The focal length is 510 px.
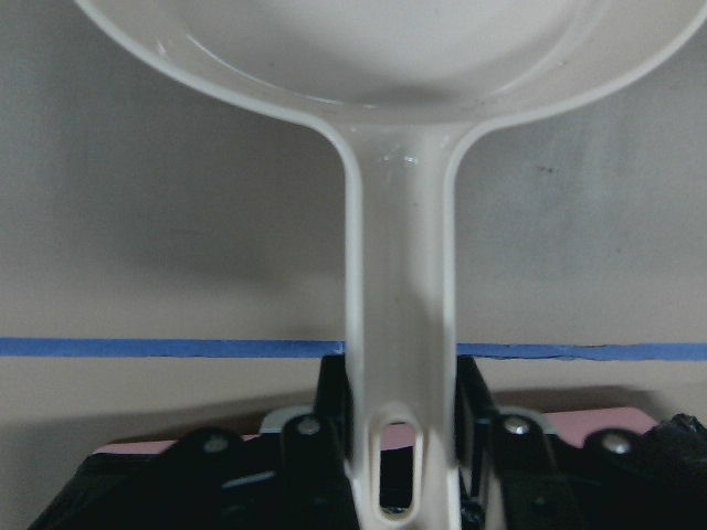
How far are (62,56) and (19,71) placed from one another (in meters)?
0.018

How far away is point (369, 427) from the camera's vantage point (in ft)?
0.440

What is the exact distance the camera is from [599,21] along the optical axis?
0.175 m

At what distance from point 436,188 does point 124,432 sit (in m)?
0.194

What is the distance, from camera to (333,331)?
0.778 feet

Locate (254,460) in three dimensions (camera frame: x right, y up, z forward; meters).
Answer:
(-0.020, -0.038, 0.100)

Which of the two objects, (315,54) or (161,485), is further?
(315,54)

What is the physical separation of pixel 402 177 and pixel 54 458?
0.218m

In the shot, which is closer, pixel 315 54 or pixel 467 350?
pixel 315 54

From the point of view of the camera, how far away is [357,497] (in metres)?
0.136

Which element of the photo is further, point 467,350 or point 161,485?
point 467,350

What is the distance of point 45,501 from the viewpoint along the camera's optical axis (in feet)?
0.801

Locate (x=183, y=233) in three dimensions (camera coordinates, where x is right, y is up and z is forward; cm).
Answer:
(-7.5, 1.3, 22.1)

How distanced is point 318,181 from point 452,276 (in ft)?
0.339

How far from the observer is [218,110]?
0.210 meters

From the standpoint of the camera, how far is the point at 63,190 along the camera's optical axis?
0.212 m

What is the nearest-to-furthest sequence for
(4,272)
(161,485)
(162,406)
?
(161,485), (4,272), (162,406)

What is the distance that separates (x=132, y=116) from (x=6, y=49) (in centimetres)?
5.2

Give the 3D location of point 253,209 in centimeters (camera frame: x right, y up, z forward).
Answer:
(-4.5, 2.4, 22.1)

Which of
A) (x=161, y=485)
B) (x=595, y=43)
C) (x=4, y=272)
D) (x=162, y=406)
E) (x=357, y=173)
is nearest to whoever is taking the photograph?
(x=161, y=485)

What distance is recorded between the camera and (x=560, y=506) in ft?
0.266

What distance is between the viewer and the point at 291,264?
8.98 inches

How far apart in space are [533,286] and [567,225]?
0.032 m
